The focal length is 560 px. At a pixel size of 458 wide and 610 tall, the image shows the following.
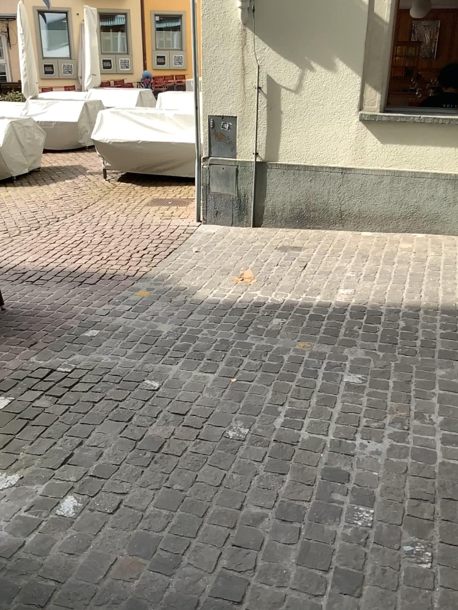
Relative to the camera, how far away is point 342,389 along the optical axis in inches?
116

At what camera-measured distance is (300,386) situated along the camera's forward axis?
9.82 feet

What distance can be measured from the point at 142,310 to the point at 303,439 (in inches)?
72.6

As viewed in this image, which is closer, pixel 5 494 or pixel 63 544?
pixel 63 544

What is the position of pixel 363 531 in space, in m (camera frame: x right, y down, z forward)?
(0.48, 0.81, 2.02)

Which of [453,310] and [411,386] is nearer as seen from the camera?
[411,386]

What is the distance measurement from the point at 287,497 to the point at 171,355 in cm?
139

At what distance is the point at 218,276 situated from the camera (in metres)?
4.56

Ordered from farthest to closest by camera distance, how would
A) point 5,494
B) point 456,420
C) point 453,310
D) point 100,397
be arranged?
point 453,310
point 100,397
point 456,420
point 5,494

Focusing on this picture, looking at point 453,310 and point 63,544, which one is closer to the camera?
point 63,544

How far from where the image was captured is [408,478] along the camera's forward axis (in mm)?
2279

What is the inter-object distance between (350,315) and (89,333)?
1.75 meters

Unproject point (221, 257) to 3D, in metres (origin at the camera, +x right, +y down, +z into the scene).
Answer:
(-0.07, -0.42, 4.98)

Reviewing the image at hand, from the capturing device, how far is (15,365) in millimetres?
3325

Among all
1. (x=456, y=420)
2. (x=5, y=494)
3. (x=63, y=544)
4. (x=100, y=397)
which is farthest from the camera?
(x=100, y=397)

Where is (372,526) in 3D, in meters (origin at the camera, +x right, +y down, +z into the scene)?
(0.52, 0.80, 2.05)

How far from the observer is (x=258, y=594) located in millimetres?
1777

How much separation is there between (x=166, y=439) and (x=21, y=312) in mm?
2053

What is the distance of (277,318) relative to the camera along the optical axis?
3.81 m

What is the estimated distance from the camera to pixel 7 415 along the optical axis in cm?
279

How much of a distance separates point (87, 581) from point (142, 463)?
2.06 ft

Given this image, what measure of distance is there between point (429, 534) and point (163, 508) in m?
0.97

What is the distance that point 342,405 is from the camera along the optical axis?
2.81m
